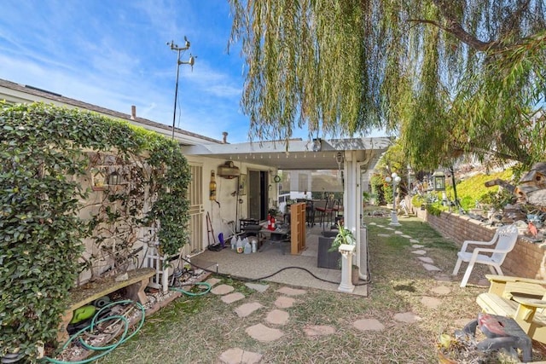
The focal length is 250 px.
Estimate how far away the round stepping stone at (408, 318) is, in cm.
337.6
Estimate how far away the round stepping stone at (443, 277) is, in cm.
476.0
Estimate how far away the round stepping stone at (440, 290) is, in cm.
421.9
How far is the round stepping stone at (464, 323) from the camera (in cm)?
323.2
